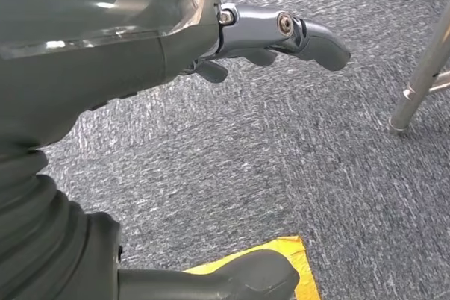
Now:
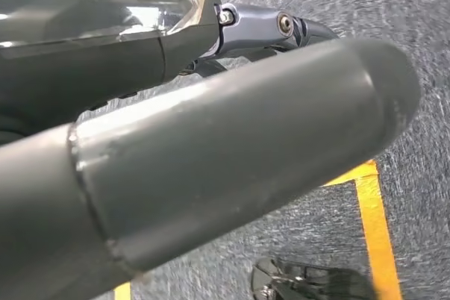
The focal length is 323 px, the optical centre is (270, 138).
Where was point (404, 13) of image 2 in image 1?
[306, 101]
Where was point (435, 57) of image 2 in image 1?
[337, 137]
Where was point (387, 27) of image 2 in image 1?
[294, 115]
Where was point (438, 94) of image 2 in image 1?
[344, 169]
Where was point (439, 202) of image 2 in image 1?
[362, 269]
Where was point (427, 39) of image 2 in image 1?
[328, 123]
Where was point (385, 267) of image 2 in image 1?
out of view
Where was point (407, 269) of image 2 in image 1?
out of view
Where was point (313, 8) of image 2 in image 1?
[227, 101]
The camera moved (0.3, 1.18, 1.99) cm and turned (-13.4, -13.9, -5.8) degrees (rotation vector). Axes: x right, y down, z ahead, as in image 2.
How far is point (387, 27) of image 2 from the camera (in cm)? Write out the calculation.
In image 1: (294, 115)
Lens distortion: small
With the camera's turn undone = (294, 115) rotated by (13.4, 13.9, 5.8) degrees = (386, 40)
Disparity in y = 40 − 27 = 13 px
Pixels from centre = 40 − 138 = -98 px
Depth = (focal length × move down − pixels from centre × move ahead) ÷ disparity = (323 × 1.18 − (-98) × 1.99) ÷ 13 = (381.14 − (-195.02)) ÷ 13 = 576.16 ÷ 13 = 44.3 cm
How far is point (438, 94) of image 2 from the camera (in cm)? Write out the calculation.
In image 1: (344, 169)
Lens distortion: small
With the camera's turn undone = (344, 169) rotated by (13.4, 13.9, 5.8) degrees = (434, 105)
Disparity in y = 105 − 94 = 11 px
Pixels from centre = 105 − 138 = -33 px
Depth = (focal length × move down − pixels from centre × move ahead) ÷ disparity = (323 × 1.18 − (-33) × 1.99) ÷ 11 = (381.14 − (-65.67)) ÷ 11 = 446.81 ÷ 11 = 40.6 cm
